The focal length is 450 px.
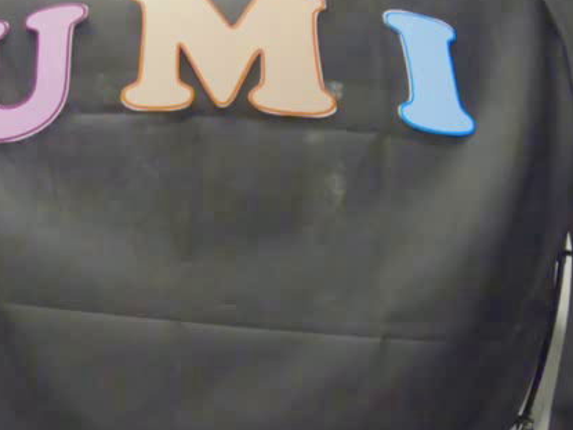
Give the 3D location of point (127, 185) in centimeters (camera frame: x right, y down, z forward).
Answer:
(-25.5, -6.1, 71.0)

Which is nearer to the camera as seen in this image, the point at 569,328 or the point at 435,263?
the point at 435,263

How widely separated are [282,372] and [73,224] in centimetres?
44.8

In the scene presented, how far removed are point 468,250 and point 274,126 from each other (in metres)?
0.415

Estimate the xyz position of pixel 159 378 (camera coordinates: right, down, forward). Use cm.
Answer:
(-20.3, 30.4, 67.3)

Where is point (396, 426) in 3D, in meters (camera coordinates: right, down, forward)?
(0.223, 0.423, 0.730)

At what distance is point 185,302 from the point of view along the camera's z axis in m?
0.697

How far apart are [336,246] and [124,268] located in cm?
34.8

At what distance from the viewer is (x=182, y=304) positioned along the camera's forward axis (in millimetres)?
695

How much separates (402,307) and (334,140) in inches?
13.31

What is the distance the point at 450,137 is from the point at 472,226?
0.187m

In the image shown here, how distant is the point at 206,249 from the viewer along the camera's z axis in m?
0.715

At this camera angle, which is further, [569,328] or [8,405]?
[569,328]

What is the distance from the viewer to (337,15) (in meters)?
0.788

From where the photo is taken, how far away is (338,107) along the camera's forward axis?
0.773 m

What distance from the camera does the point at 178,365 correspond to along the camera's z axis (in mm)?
680

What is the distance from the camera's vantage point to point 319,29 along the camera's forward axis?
30.59 inches

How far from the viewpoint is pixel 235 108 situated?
74.0 centimetres

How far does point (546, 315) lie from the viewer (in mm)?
854

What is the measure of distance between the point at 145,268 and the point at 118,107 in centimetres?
31.8

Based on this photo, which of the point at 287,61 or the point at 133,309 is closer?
the point at 133,309
